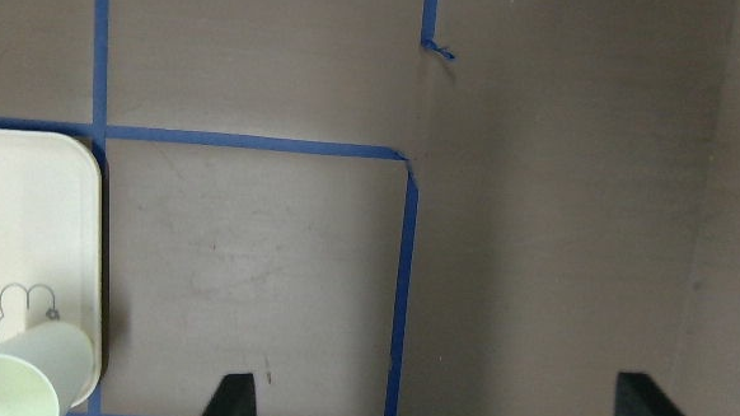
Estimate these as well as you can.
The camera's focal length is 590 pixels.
gripper to the cup move?? left right up down fwd back
left by 28.7cm, down by 14.9cm and forward by 25.6cm
